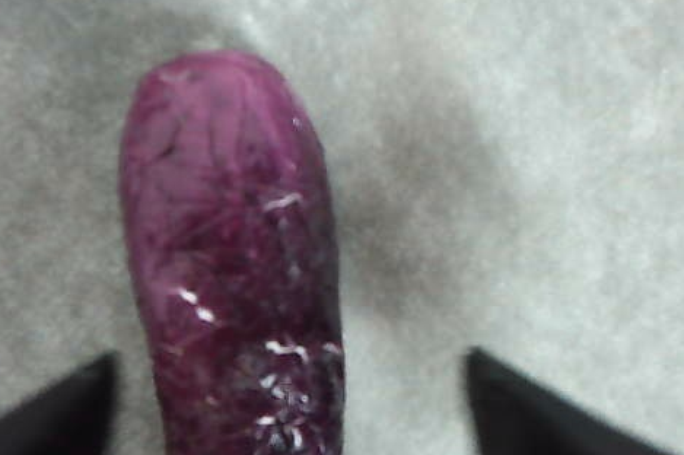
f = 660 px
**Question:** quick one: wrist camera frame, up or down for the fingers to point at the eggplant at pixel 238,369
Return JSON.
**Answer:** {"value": "up"}

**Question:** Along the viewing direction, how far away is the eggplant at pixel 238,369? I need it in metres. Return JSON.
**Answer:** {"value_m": 0.110}

